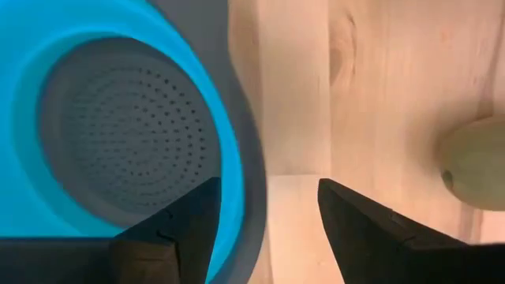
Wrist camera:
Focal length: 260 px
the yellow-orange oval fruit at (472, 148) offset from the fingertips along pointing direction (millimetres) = 32
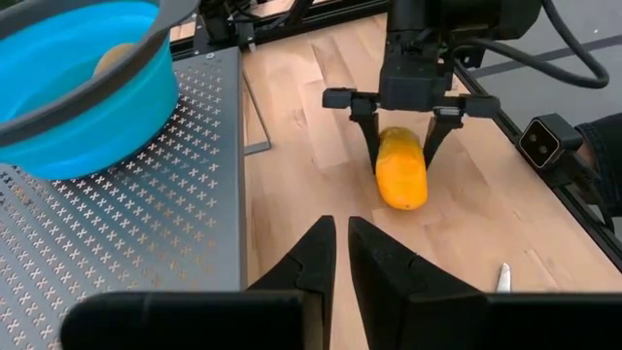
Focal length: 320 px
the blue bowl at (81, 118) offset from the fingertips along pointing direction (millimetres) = 92
